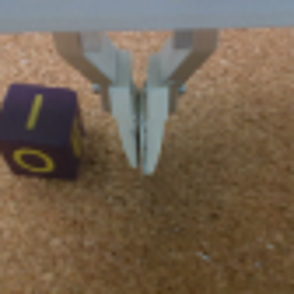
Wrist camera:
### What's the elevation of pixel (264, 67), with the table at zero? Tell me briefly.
It's 0 centimetres up.

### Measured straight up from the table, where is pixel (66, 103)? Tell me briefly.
It's 3 centimetres up.

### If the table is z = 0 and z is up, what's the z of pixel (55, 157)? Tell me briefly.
It's 2 centimetres up.

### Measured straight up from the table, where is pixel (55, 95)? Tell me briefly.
Its height is 3 centimetres.

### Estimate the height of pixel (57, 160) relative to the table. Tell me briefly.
It's 2 centimetres up.

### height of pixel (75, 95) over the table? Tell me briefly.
Its height is 3 centimetres.

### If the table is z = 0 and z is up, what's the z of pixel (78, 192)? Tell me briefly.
Its height is 0 centimetres.

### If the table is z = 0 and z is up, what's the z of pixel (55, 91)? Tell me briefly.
It's 3 centimetres up.

